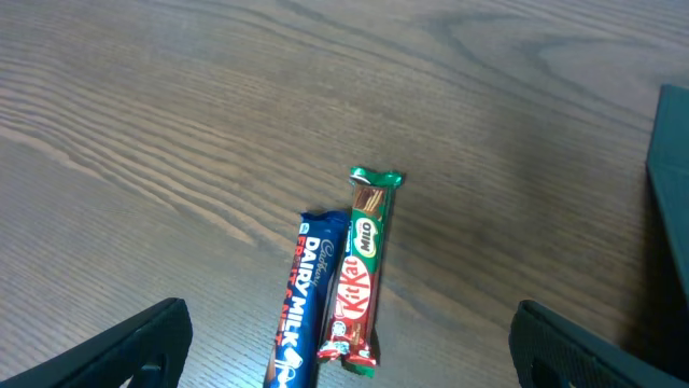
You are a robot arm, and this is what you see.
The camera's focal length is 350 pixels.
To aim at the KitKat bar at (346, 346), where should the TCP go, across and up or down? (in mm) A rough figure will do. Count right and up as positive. [+0, -117]
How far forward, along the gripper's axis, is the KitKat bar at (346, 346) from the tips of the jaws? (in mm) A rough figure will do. 90
